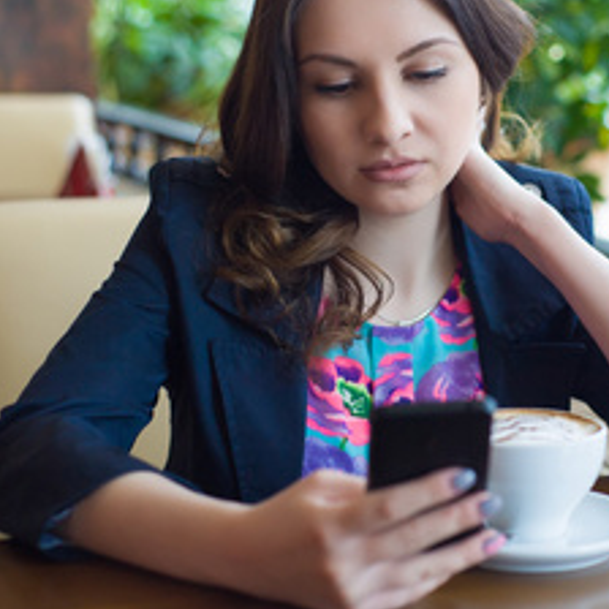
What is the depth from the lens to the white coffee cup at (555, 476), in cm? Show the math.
Edge pixels: (544, 409), (544, 542)
Physical size parallel to the image plane ≈ 9.4 cm
Apparent size = 542 - 409 = 133 px
Focal length ≈ 1430 px
Distance from the camera = focal length × physical size / apparent size = 1430 × 9.4 / 133 = 101.1 cm
